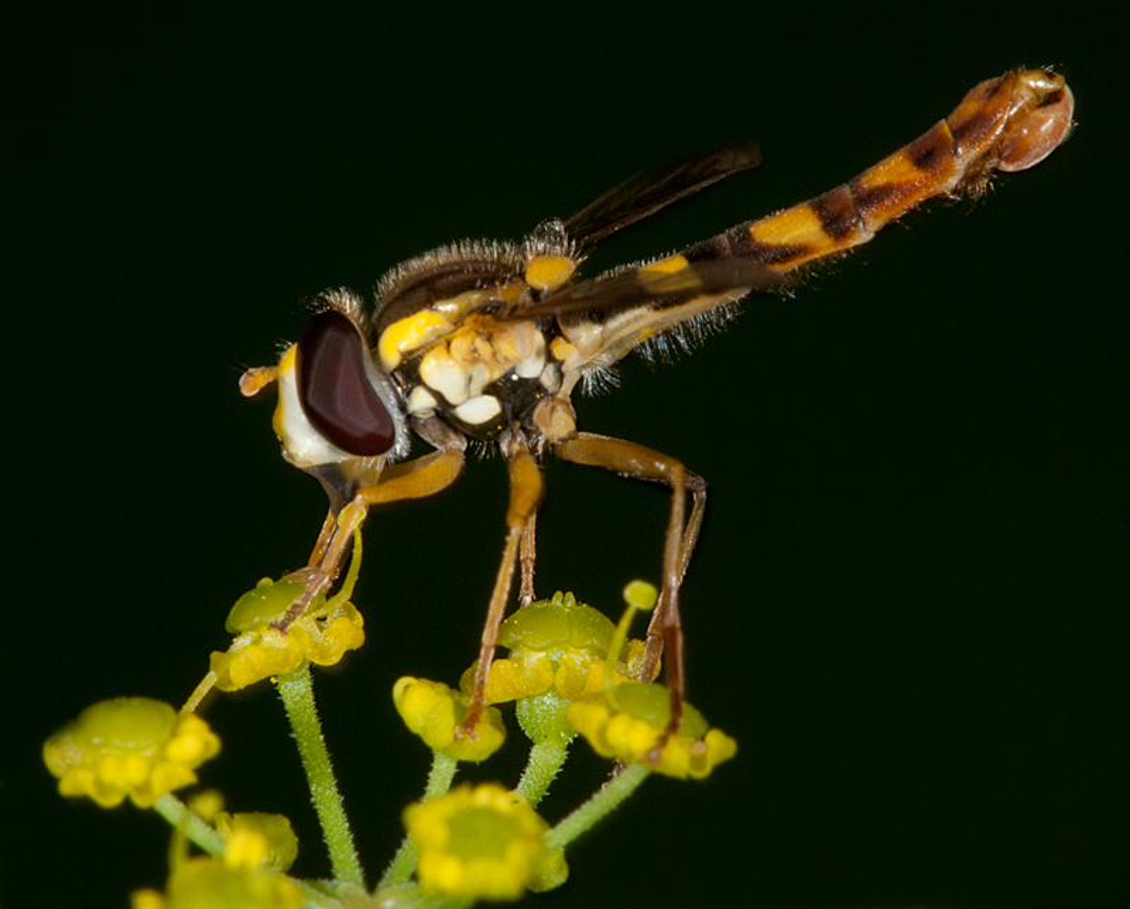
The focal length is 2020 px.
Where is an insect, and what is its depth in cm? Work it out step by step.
Pixel: (574, 329)
Opposite edges: (314, 476), (1065, 92)
Apparent size = √((1065 - 314)² + (476 - 92)²) = 843 px
Physical size ≈ 1.0 cm
Distance from the camera = focal length · physical size / apparent size = 2020 · 1.0 / 843 = 2.4 cm
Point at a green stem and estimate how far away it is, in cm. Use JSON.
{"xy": [321, 775], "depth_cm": 2.1}
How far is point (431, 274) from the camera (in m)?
0.025
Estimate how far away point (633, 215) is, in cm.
2.8
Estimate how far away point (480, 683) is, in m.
0.022
